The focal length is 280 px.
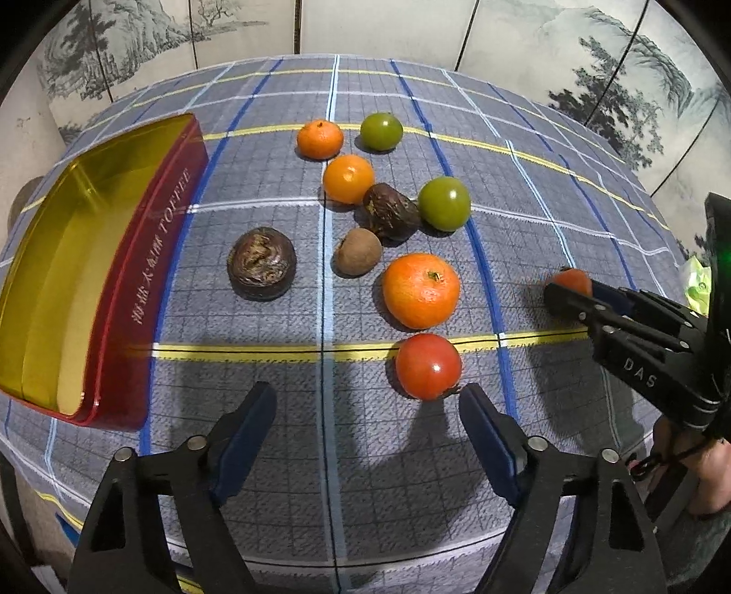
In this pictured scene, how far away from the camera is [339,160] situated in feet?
0.52

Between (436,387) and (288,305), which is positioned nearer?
(436,387)

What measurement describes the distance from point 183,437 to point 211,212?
15.1cm

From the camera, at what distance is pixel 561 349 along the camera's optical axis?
15.8 cm

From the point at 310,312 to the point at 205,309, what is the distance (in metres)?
0.06

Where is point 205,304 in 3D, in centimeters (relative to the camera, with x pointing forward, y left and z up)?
(14.4, 9.3, 0.2)

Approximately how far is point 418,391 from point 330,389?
4.3 cm

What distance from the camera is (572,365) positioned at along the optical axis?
0.15 metres

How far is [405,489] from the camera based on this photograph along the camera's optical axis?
114mm

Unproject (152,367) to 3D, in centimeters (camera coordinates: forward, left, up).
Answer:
(12.4, 12.2, -3.3)

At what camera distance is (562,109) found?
0.59 m

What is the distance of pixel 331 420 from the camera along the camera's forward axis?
0.419ft

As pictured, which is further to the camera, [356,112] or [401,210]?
[356,112]

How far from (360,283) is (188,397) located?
116 mm

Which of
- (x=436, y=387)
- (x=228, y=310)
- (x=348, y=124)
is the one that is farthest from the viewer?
(x=348, y=124)

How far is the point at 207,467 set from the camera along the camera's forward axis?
6.0 centimetres

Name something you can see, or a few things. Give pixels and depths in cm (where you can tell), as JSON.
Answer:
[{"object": "tin", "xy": [151, 274], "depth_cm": 12.8}, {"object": "cloth", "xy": [256, 466]}]

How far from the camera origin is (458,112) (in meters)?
0.29
